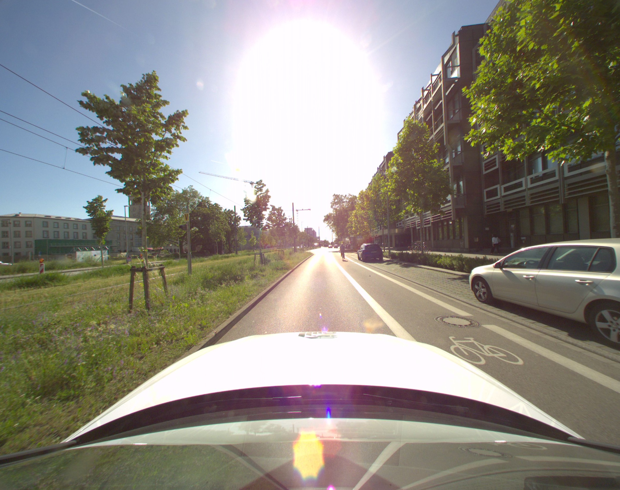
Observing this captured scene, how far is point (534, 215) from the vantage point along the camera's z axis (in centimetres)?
1744

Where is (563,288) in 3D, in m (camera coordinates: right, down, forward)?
(4.14, 0.73, 3.85)

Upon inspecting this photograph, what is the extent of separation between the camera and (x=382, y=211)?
80.3ft

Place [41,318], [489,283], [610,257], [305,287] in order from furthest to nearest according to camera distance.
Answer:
[305,287]
[489,283]
[41,318]
[610,257]

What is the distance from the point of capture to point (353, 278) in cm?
1116

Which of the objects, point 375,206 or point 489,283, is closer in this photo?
point 489,283

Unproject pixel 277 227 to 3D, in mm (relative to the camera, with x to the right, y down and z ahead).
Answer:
(-4239, -1772, 26593)

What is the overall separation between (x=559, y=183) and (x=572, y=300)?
15593 millimetres

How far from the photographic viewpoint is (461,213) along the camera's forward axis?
2250 cm

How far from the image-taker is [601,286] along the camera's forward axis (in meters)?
3.36

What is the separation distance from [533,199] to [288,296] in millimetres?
18884

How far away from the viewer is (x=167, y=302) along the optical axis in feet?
15.8

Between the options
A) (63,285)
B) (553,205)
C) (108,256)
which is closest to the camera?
(63,285)

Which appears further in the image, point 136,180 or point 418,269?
point 418,269

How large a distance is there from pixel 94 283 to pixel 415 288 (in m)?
15.7

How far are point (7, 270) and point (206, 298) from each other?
30572 millimetres

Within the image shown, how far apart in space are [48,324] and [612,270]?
8969 millimetres

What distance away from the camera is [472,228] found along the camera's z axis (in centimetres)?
2124

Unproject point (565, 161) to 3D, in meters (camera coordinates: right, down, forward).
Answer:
(6.59, -2.11, 6.09)

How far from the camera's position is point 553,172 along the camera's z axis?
1576 cm

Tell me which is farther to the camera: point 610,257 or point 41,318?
point 41,318

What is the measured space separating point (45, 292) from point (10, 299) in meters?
1.34

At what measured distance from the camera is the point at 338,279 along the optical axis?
10.8m
